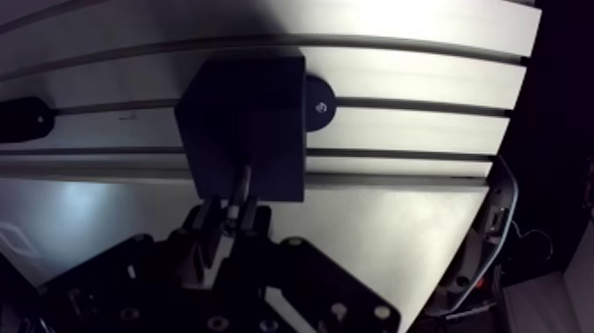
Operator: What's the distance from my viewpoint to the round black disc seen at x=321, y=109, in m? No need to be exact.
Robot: 0.25m.
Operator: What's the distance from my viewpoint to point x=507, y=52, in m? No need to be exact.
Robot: 0.22m.
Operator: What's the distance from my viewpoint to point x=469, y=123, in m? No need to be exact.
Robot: 0.26m.
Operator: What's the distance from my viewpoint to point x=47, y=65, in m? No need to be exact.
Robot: 0.24m.
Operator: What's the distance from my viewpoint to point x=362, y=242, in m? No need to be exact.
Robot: 0.36m.
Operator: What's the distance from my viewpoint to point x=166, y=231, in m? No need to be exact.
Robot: 0.37m.
